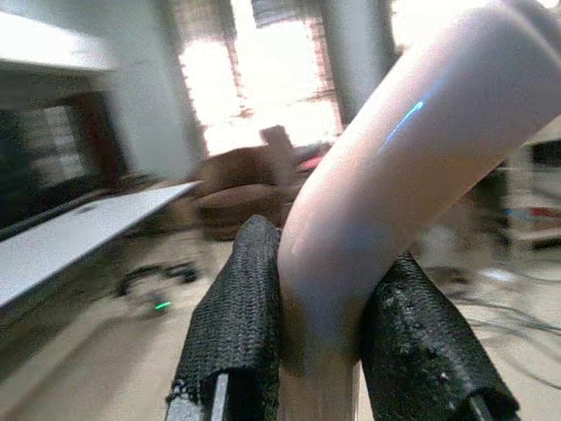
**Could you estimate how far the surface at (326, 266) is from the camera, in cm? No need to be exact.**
approx. 7 cm

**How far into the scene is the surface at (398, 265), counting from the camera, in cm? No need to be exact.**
approx. 7 cm

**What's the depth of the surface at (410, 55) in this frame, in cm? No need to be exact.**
approx. 7 cm

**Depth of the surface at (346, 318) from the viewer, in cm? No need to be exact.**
approx. 7 cm

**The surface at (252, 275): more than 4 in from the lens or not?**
no

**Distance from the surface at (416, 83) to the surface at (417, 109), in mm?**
approx. 5 mm

